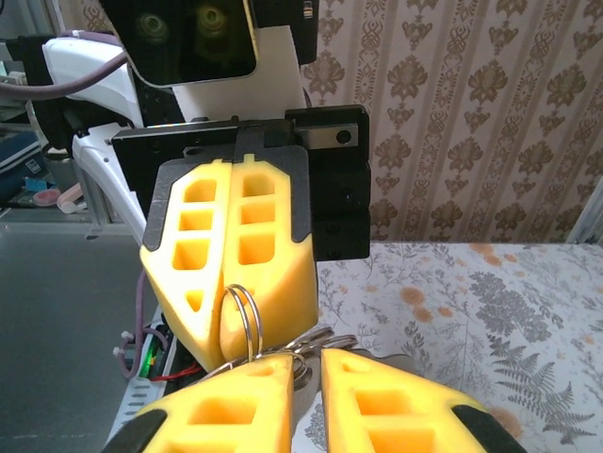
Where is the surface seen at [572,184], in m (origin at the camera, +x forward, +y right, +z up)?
(0.747, 0.551, 0.086)

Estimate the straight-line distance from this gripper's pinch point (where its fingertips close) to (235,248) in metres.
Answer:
0.038

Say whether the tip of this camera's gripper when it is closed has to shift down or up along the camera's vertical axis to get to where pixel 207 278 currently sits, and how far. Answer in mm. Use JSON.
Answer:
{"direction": "up", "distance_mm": 22}

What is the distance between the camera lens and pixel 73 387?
17.46 inches

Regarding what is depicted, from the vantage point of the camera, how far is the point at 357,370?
7.9cm

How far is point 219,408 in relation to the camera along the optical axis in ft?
0.233

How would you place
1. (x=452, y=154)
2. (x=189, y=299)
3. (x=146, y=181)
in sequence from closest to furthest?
(x=189, y=299)
(x=146, y=181)
(x=452, y=154)

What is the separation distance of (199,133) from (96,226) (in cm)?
68.2

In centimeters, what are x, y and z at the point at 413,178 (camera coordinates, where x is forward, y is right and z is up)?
(72.7, 21.5, 9.4)

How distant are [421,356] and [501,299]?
199 mm

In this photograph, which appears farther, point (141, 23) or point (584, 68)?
point (584, 68)

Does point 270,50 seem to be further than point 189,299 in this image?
Yes

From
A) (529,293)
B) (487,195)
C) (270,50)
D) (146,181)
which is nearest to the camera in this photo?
(270,50)

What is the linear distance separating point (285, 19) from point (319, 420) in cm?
42.9

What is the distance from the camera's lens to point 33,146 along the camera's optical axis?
83.1 centimetres

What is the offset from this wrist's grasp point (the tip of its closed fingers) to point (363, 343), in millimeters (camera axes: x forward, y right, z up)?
(426, 82, -129)

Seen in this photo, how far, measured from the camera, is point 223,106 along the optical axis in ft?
0.490

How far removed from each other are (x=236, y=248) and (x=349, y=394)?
52 millimetres

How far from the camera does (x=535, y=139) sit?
689mm

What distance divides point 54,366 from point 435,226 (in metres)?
0.711

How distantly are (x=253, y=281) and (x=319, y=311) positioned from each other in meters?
0.484

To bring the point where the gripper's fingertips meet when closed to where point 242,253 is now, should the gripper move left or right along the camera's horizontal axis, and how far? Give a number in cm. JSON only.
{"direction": "left", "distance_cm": 1.9}

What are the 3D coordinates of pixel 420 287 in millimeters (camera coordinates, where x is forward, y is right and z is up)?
(619, 196, -103)

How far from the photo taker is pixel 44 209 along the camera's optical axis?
2.487 ft

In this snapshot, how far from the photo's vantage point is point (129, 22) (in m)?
0.103

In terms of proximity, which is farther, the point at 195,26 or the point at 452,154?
the point at 452,154

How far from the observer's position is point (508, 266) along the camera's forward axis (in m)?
0.676
